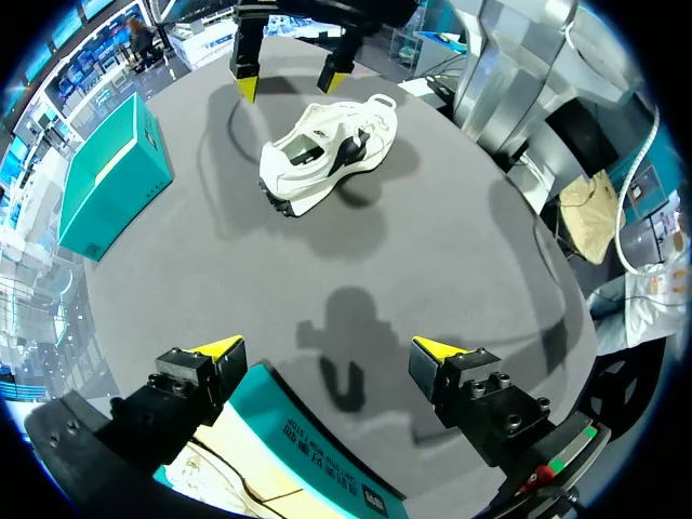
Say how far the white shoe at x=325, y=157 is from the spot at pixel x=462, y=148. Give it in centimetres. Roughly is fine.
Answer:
roughly 33 cm
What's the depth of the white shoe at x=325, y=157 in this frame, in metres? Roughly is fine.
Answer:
roughly 0.29 m
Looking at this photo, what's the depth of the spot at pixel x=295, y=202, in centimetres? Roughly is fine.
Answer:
roughly 33 cm
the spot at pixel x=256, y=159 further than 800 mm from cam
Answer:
no
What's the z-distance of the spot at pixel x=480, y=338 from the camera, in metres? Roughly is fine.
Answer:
roughly 0.31 m
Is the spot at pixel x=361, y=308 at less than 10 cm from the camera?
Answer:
no
